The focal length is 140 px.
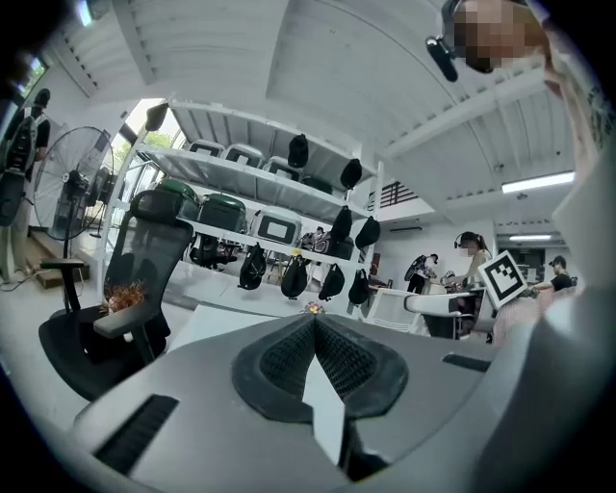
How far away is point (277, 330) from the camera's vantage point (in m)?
0.08

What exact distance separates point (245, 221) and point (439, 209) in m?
3.75

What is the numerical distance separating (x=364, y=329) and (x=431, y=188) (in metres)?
3.50

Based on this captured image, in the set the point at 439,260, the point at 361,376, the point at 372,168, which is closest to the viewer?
the point at 361,376

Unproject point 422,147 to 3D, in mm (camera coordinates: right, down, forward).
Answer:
(1641, -1432, 1587)

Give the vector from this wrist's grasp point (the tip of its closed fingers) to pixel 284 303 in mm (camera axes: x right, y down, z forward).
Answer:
(-192, 364, 872)

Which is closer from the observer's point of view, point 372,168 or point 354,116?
point 372,168

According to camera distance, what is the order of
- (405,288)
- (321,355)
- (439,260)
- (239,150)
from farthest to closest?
(405,288), (439,260), (239,150), (321,355)

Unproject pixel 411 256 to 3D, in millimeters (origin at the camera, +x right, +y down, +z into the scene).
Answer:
(3036, 349, 3859)

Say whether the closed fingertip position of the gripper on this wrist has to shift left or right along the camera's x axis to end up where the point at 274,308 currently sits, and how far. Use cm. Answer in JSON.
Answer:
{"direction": "left", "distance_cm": 22.8}

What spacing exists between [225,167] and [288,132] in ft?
1.68

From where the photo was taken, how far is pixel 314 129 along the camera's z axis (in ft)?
5.07

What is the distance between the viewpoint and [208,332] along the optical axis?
0.40 meters

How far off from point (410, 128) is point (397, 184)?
114.80 inches

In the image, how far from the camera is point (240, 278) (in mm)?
731

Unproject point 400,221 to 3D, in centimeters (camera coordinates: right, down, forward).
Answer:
(294.1, -75.1, 426.4)

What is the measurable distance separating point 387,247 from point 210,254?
498.7cm

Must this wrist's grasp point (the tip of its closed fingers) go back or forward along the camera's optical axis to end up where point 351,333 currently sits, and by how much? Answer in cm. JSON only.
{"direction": "back", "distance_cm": 3.3}

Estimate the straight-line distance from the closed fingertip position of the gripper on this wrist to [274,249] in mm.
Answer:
769

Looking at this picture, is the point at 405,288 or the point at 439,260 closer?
the point at 439,260

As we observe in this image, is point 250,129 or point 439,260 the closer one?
point 250,129

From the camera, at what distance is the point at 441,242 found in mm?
3138

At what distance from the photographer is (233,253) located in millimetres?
1831

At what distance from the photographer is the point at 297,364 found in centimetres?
8.1

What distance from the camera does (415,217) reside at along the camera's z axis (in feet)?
11.29

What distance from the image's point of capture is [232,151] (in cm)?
86.1

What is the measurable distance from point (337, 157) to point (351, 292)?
3.545 ft
